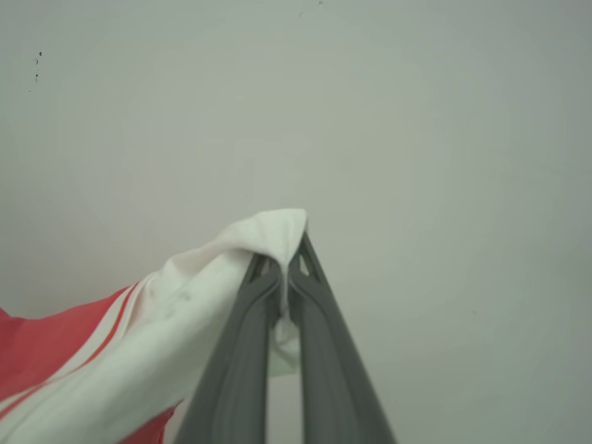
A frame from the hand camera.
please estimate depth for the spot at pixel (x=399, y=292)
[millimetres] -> The camera is 381 millimetres from the spot at pixel (x=399, y=292).
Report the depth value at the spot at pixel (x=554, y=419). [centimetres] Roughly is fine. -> It's about 38 centimetres away.
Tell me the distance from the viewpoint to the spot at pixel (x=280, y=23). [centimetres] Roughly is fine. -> Roughly 35 centimetres from the viewpoint.
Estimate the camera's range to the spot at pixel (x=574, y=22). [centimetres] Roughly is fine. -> About 31 centimetres from the camera.
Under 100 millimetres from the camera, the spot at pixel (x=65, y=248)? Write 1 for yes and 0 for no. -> 0
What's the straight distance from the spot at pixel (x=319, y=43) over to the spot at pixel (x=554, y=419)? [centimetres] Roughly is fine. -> Roughly 55 centimetres.
